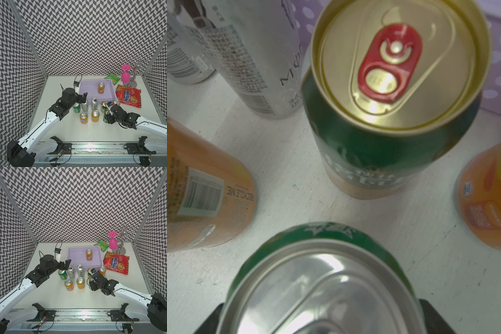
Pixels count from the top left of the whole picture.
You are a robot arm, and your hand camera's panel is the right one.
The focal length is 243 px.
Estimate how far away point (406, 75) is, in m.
0.075
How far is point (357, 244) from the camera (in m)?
0.072
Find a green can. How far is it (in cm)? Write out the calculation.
Pixel: (318, 282)
Edges: (226, 300), (418, 300)
Span in pixels = 418 - 226 = 192 px
True span ≈ 5.3 cm
Distance from the camera = focal length · true span / span in pixels = 243 · 5.3 / 192 = 6.7 cm
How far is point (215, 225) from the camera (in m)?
0.133
